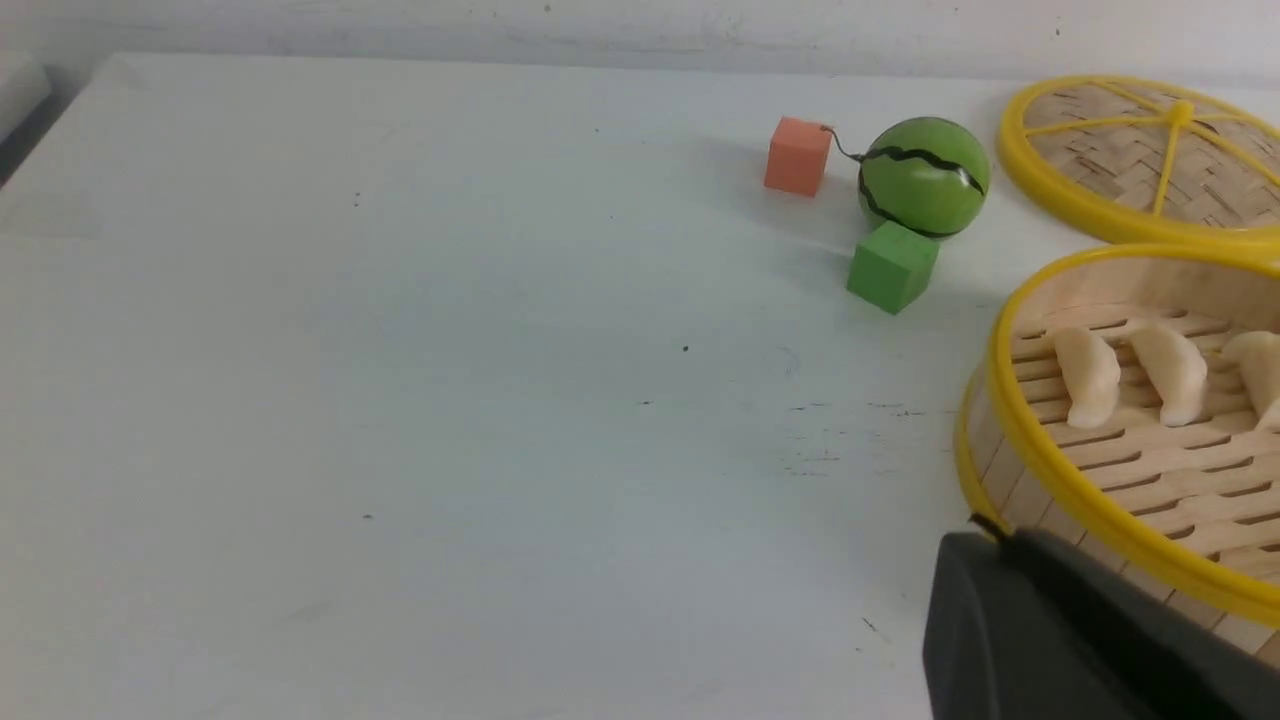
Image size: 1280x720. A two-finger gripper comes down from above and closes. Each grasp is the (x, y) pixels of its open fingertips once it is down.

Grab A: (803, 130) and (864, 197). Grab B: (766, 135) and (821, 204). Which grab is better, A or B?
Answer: B

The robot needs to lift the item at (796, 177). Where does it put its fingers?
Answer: [[747, 148], [848, 189]]

